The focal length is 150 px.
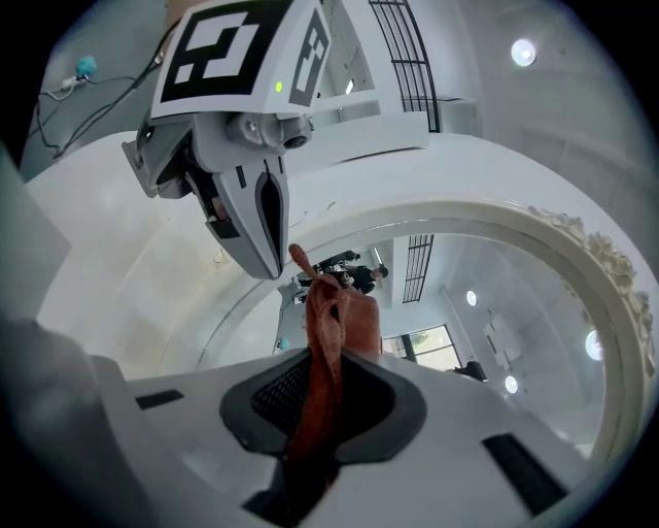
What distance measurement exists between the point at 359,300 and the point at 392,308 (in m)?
6.862

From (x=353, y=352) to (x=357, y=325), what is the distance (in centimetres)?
2.2

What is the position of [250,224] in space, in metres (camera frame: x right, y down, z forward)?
(-0.051, -0.028, 0.093)

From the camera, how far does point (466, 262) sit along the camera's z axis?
13.118 ft

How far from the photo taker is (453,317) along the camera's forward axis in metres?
4.888

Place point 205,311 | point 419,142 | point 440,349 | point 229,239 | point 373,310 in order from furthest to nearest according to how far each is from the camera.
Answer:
point 440,349, point 419,142, point 205,311, point 373,310, point 229,239

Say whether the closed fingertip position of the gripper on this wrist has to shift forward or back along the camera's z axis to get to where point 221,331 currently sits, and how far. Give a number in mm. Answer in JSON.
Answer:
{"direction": "forward", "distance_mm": 96}

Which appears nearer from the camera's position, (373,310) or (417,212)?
(373,310)

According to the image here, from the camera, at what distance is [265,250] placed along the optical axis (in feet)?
0.371

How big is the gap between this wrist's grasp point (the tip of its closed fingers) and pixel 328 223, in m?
0.186

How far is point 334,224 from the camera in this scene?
0.247m

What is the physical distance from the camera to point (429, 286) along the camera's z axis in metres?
5.365

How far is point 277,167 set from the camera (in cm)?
11.7

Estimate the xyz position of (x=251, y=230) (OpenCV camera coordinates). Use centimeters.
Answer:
(-5.1, -2.4, 9.5)

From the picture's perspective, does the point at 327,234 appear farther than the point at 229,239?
Yes

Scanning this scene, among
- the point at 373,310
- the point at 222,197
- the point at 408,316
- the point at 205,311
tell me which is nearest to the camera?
the point at 222,197

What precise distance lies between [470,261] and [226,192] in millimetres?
5821

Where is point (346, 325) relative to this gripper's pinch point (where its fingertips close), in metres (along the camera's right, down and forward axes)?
(0.020, -0.010, 0.003)

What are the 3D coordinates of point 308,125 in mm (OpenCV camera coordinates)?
(-15, -103, 90)

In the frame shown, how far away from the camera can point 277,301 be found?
751mm

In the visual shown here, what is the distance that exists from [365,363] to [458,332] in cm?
689.5

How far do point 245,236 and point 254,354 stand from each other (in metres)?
0.533

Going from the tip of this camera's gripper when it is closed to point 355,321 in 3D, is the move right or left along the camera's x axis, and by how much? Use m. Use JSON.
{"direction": "right", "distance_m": 0.027}

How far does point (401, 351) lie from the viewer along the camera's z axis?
17.046ft

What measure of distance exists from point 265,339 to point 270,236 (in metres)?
0.590

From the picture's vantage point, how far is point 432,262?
4587 mm
